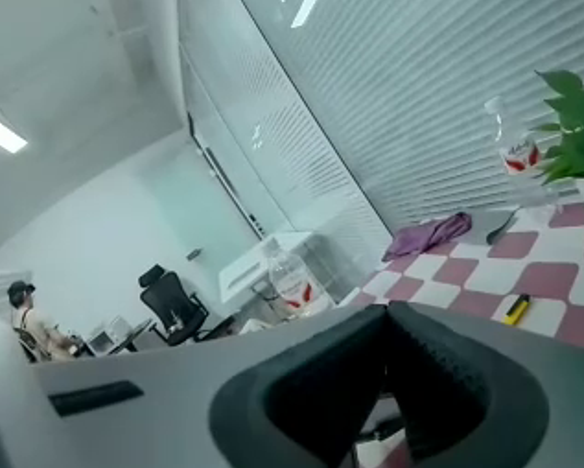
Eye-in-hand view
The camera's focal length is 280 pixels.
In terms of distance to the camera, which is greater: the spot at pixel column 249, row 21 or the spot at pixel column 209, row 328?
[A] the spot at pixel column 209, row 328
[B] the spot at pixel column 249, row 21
A
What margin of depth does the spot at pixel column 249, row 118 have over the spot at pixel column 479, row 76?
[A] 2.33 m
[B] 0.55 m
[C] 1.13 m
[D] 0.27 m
C
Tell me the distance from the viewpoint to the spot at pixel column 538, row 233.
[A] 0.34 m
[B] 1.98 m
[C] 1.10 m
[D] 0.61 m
A
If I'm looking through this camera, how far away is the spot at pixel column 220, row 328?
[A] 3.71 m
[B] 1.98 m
A
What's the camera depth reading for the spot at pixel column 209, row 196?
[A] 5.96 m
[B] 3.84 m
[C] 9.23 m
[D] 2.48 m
B
